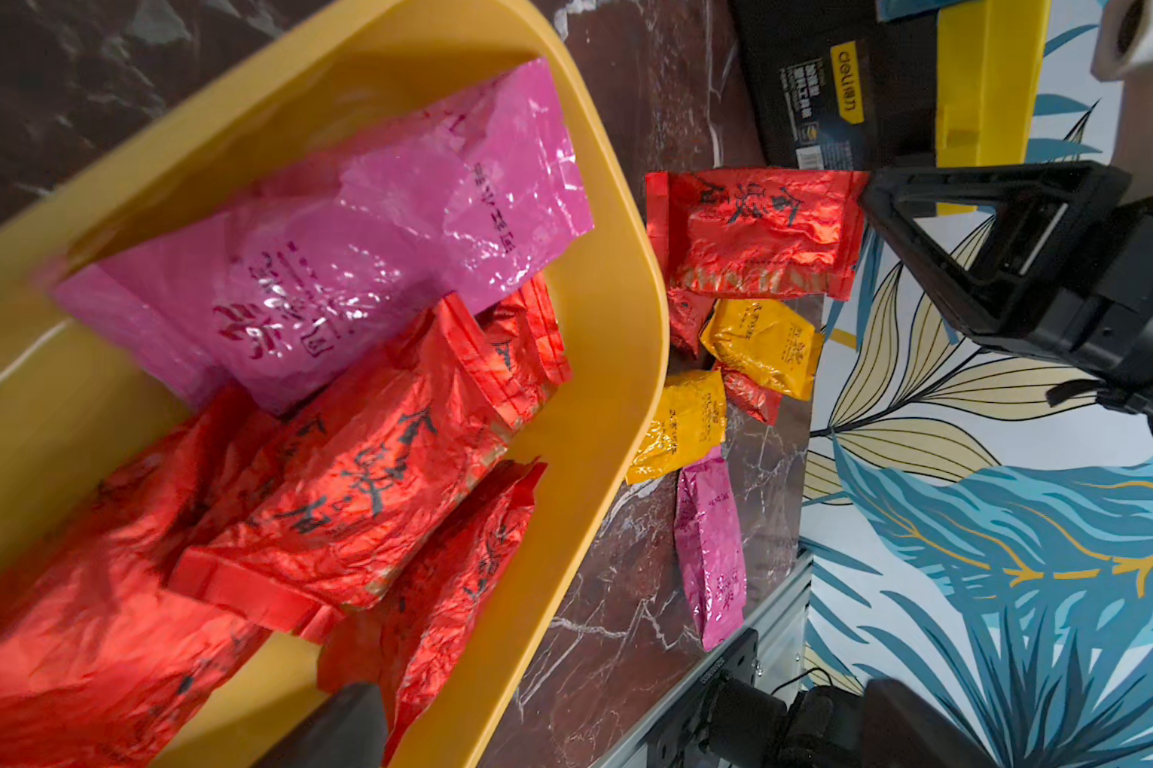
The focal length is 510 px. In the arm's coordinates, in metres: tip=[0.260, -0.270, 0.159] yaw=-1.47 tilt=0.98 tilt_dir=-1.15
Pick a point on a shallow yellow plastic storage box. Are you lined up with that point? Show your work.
Shallow yellow plastic storage box: pixel (31, 409)
Spot straight below the gripper: (356, 559)
Error right in the picture ≈ -0.052 m
Error up in the picture ≈ 0.045 m
Picture right, in the arm's axes = (cos(yaw), sin(yaw)) = (cos(-1.47), sin(-1.47)) = (0.101, -0.995)
Picture up, in the arm's axes = (-sin(yaw), cos(yaw)) = (0.995, 0.101)
Move = error right × picture right + error up × picture up = -0.052 × (0.101, -0.995) + 0.045 × (0.995, 0.101) = (0.040, 0.056) m
Target = tip + move = (0.260, -0.270) + (0.040, 0.056) = (0.300, -0.214) m
Length of the move = √(0.040² + 0.056²) = 0.069 m
Lined up (within 0.02 m)? 0.069 ≥ 0.02, so no
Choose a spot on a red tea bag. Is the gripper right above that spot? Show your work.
Red tea bag: pixel (754, 233)
Spot straight below the gripper: (356, 559)
Error right in the picture ≈ 0.177 m
Error up in the picture ≈ 0.098 m
Picture right, in the arm's axes = (cos(yaw), sin(yaw)) = (cos(-1.47), sin(-1.47)) = (0.101, -0.995)
Picture up, in the arm's axes = (-sin(yaw), cos(yaw)) = (0.995, 0.101)
Move = error right × picture right + error up × picture up = 0.177 × (0.101, -0.995) + 0.098 × (0.995, 0.101) = (0.115, -0.166) m
Target = tip + move = (0.260, -0.270) + (0.115, -0.166) = (0.375, -0.436) m
Length of the move = √(0.115² + (-0.166)²) = 0.202 m
Lined up (within 0.02 m)? 0.202 ≥ 0.02, so no
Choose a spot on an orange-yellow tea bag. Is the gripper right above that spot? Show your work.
Orange-yellow tea bag: pixel (759, 336)
Spot straight below the gripper: (356, 559)
Error right in the picture ≈ 0.302 m
Error up in the picture ≈ 0.044 m
Picture right, in the arm's axes = (cos(yaw), sin(yaw)) = (cos(-1.47), sin(-1.47)) = (0.101, -0.995)
Picture up, in the arm's axes = (-sin(yaw), cos(yaw)) = (0.995, 0.101)
Move = error right × picture right + error up × picture up = 0.302 × (0.101, -0.995) + 0.044 × (0.995, 0.101) = (0.074, -0.296) m
Target = tip + move = (0.260, -0.270) + (0.074, -0.296) = (0.334, -0.566) m
Length of the move = √(0.074² + (-0.296)²) = 0.305 m
Lined up (within 0.02 m)? 0.305 ≥ 0.02, so no
